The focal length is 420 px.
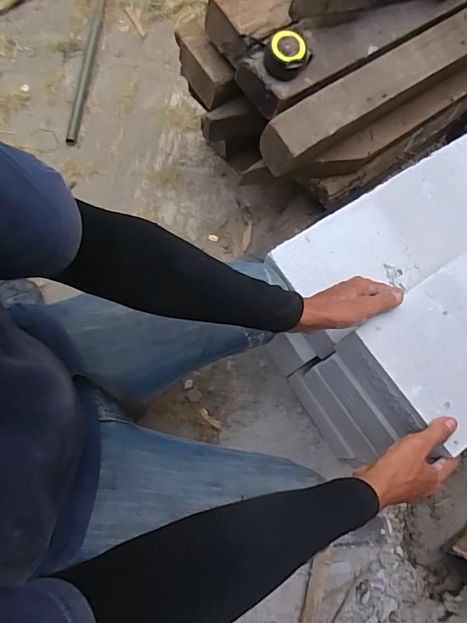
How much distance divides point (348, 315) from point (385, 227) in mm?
271

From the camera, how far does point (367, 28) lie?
73.6 centimetres

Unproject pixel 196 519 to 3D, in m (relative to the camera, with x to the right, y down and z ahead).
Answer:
(-0.034, 0.195, 0.396)

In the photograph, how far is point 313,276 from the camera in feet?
2.235

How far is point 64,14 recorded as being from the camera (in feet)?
3.773

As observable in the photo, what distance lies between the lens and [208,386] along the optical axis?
0.892 metres

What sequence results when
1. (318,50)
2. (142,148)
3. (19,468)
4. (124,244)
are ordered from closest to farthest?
(19,468), (124,244), (318,50), (142,148)

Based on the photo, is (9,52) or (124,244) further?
(9,52)

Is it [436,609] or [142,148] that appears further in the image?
[142,148]

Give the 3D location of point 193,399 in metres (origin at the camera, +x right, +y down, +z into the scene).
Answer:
(-0.082, 0.183, 0.881)

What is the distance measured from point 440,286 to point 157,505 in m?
0.474

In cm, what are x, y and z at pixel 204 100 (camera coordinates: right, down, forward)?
(-5.7, -41.1, 82.3)

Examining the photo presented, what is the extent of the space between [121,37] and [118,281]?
3.484 feet

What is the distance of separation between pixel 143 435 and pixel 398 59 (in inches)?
29.92

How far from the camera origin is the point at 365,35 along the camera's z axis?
73.5cm

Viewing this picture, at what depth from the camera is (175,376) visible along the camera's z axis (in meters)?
0.619

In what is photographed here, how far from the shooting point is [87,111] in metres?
1.084

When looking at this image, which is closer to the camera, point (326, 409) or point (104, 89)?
point (326, 409)

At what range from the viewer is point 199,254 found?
1.508 ft

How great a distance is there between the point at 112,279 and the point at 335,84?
0.544 metres

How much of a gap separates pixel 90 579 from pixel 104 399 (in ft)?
0.917

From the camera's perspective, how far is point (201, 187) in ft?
3.474

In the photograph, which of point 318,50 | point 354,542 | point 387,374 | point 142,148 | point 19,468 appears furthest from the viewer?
point 142,148
